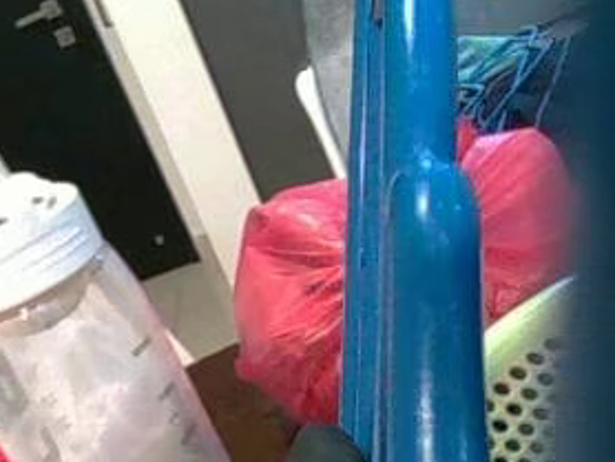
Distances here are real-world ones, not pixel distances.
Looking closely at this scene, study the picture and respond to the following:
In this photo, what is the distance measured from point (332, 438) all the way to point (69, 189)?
0.231 m

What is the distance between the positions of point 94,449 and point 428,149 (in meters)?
0.259

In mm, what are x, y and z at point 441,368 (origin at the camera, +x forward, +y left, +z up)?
(75, -11, -12)

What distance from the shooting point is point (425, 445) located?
0.073 meters

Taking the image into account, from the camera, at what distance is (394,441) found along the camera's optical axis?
7.4cm

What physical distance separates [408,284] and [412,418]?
0.012 meters

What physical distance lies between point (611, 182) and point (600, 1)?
0.048 ft

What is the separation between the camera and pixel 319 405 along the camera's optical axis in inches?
17.19

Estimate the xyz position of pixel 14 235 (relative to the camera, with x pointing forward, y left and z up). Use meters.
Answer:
(0.288, 0.094, -0.002)

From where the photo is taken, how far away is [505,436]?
334 millimetres

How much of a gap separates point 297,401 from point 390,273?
0.381 meters

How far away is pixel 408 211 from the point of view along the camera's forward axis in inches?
3.14

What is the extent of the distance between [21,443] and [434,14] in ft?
0.845

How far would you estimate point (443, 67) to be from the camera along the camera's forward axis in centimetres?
9.5

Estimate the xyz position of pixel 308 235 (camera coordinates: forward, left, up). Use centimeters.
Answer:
(43.5, 0.0, -0.3)

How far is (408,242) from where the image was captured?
0.078 m

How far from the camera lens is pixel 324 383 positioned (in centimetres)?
42.4

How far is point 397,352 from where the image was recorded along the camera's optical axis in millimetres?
76
